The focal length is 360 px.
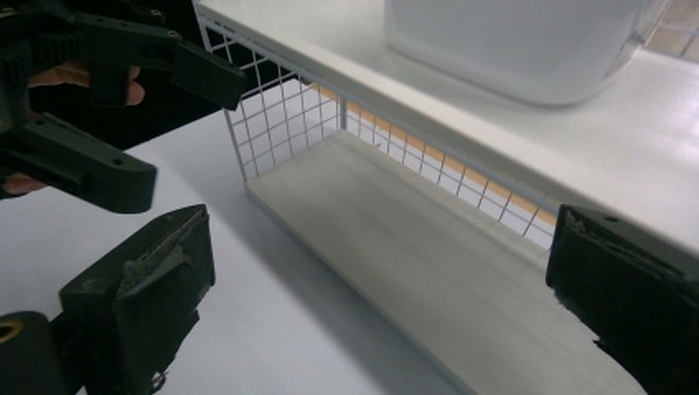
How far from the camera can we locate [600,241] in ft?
0.25

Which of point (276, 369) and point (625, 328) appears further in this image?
point (276, 369)

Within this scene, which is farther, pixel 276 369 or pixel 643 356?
pixel 276 369

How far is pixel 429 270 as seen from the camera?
1.071ft

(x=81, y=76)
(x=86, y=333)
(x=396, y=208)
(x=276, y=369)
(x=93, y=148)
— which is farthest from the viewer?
(x=396, y=208)

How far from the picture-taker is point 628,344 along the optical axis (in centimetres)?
7.1

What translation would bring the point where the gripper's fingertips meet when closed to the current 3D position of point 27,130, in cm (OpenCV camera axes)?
(-11.4, -2.8, 0.5)

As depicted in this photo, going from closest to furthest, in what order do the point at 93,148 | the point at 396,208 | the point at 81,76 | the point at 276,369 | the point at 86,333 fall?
the point at 86,333, the point at 93,148, the point at 81,76, the point at 276,369, the point at 396,208

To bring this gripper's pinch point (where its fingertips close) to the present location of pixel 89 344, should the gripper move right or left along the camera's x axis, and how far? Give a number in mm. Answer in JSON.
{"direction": "left", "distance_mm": 50}

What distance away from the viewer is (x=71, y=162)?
11.8 centimetres

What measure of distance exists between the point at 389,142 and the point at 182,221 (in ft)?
1.33

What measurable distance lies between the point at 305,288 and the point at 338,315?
4.0cm

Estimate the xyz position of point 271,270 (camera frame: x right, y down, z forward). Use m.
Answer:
(-0.074, 0.071, 0.344)

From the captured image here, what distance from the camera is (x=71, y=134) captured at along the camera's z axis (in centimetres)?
12.3

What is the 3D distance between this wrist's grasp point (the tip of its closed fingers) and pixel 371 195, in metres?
0.28

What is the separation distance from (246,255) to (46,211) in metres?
0.24

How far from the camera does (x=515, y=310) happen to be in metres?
0.30

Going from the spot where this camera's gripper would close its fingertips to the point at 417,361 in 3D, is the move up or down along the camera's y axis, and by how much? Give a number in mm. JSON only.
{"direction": "down", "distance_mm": 124}

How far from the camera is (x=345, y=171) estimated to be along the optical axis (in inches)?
16.58

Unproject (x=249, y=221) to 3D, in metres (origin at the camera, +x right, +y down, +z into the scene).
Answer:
(-0.107, 0.026, 0.386)

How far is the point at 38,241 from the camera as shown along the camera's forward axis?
0.37m

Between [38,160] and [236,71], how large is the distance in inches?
4.34

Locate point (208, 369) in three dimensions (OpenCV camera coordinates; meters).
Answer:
(-0.110, 0.136, 0.280)

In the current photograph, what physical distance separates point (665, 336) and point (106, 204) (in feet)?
0.51

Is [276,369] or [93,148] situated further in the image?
[276,369]

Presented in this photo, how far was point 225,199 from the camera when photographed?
408mm

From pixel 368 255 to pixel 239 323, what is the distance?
0.420ft
